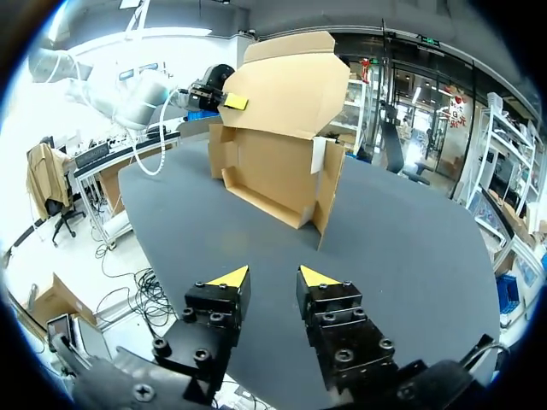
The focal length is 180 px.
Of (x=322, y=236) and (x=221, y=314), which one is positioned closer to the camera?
(x=221, y=314)

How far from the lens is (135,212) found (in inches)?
11.40

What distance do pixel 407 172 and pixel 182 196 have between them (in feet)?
4.620

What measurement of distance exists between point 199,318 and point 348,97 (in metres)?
3.003

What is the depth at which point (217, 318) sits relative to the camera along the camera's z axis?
6.3cm

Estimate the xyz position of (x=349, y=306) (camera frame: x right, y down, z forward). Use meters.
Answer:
(0.037, 0.050, 0.073)

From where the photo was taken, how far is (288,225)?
287 millimetres

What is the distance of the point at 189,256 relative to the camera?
0.710 feet

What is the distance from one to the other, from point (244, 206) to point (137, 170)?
47.4cm

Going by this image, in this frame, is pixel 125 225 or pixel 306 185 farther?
pixel 125 225

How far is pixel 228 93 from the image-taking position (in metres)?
0.256

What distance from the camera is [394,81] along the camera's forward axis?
317.8cm

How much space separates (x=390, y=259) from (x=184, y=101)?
509mm

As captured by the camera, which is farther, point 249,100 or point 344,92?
point 249,100

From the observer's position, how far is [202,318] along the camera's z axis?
0.214 ft

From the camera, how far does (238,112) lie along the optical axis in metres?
0.274

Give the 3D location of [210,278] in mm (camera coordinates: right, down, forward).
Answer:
(-77, 87, 191)

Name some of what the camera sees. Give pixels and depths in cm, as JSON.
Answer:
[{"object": "box", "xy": [273, 170], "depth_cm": 32.0}]
